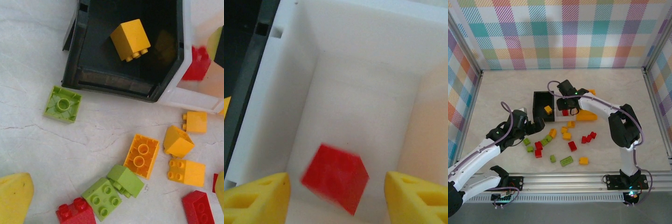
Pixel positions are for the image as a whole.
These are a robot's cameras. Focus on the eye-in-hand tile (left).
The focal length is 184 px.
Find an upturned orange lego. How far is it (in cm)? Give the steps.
Location: (141, 155)
Edge pixels: (128, 151), (155, 160)
Size in pixels = √((155 − 128)² + (160 − 151)²) = 28 px
Real size ≈ 3.4 cm
Distance from the camera = focal length × real size / size in pixels = 184 × 3.4 / 28 = 22.3 cm
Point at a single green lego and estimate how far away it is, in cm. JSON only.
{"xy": [62, 104], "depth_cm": 19.6}
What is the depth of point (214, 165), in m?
0.317
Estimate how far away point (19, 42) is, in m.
0.199
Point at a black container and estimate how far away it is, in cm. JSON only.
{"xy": [115, 86], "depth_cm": 20.8}
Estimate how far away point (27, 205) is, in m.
0.087
